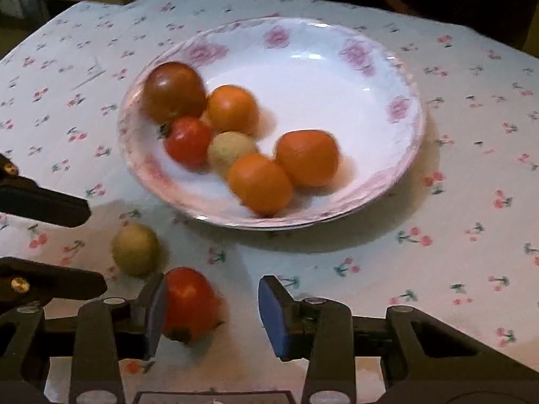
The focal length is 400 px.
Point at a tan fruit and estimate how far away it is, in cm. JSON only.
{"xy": [136, 249], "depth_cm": 19.7}
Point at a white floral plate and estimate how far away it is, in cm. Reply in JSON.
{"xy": [320, 62], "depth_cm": 27.2}
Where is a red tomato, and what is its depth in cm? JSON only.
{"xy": [191, 303], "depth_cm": 16.8}
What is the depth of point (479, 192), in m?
0.201
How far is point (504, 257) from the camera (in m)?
0.174
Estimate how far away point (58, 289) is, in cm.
16.0
